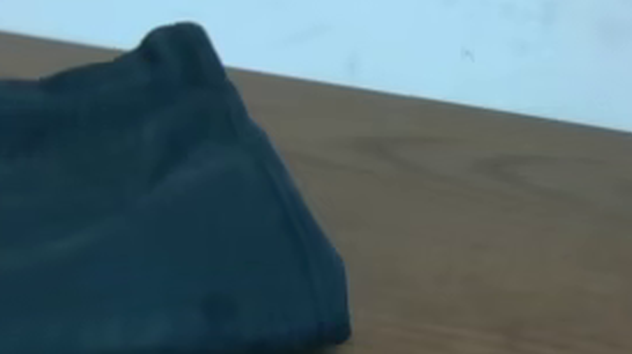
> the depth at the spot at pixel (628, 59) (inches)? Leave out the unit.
22.2
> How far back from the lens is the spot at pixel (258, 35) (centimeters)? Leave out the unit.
61.5
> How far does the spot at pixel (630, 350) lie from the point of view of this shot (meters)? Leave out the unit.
0.362
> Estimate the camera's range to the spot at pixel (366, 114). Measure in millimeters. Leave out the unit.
579
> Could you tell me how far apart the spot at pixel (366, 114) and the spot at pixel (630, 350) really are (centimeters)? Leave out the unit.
28.2
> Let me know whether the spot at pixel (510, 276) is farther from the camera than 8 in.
Yes.
